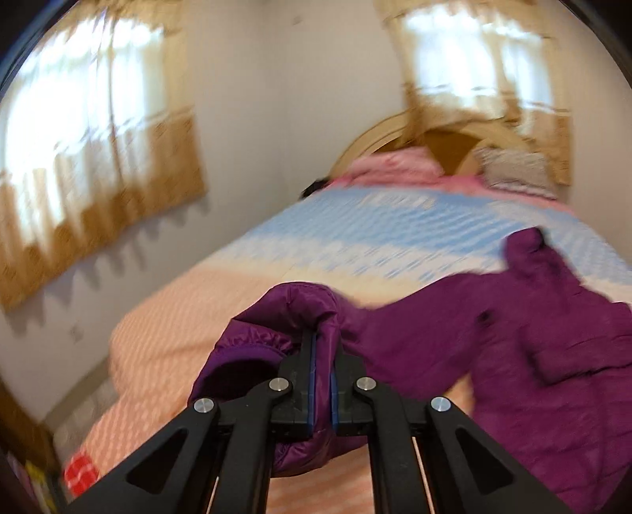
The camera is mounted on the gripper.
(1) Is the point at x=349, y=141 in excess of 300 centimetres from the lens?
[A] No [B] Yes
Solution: [A]
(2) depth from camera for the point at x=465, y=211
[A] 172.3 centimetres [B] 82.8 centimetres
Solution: [B]
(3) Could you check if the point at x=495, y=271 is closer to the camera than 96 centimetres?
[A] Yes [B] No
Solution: [A]
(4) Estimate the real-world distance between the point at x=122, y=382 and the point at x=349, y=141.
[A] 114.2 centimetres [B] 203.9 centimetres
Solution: [B]
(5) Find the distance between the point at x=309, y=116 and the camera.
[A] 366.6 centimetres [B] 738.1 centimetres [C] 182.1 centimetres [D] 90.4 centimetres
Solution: [C]
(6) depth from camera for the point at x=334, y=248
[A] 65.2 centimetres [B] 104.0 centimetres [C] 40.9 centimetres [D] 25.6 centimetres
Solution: [A]
